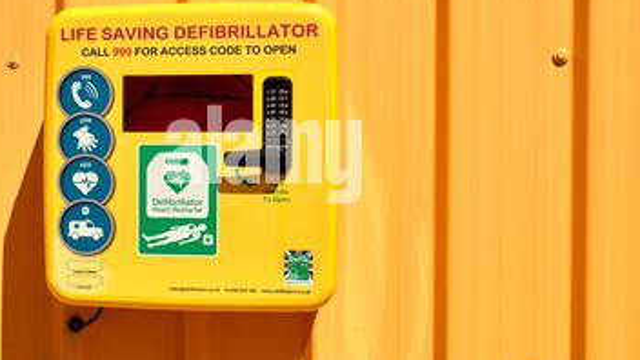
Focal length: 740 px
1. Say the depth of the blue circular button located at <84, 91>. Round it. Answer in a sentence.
It's 39 inches away.
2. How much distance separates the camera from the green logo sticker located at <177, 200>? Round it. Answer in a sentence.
Its depth is about 39 inches.
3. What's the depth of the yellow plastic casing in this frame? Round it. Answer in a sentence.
That's 39 inches.
